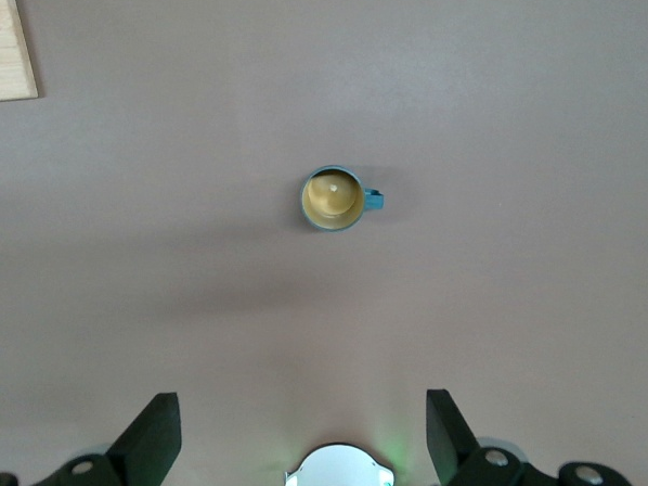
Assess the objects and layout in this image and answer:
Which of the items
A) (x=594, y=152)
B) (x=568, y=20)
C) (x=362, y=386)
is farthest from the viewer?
(x=362, y=386)

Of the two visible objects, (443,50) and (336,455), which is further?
(336,455)

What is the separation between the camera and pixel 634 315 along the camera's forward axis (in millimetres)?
638

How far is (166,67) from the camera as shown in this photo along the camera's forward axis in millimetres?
574

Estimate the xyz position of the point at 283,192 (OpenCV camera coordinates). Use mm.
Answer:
(-59, -73, 611)

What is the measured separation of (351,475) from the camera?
67.3 cm

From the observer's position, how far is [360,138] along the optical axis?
1.931 ft

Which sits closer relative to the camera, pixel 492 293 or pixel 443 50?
pixel 443 50

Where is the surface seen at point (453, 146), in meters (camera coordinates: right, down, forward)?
(0.182, -0.135, 0.587)

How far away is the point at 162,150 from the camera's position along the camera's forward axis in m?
0.602

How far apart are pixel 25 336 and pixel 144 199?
0.318 m

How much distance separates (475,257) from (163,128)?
491mm

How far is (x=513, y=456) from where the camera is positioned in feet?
0.342

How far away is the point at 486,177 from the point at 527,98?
0.118 meters

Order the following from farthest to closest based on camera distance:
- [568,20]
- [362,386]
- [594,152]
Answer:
1. [362,386]
2. [594,152]
3. [568,20]

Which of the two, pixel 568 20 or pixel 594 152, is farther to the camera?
pixel 594 152

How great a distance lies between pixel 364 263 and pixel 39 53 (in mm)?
537

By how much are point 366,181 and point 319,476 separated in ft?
1.573

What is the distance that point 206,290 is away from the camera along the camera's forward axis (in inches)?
25.73

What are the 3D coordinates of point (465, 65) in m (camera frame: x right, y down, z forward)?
(0.190, -0.239, 0.560)

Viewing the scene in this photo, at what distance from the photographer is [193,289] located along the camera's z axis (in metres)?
0.654

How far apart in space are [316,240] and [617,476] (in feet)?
1.778

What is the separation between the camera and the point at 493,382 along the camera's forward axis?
676 millimetres
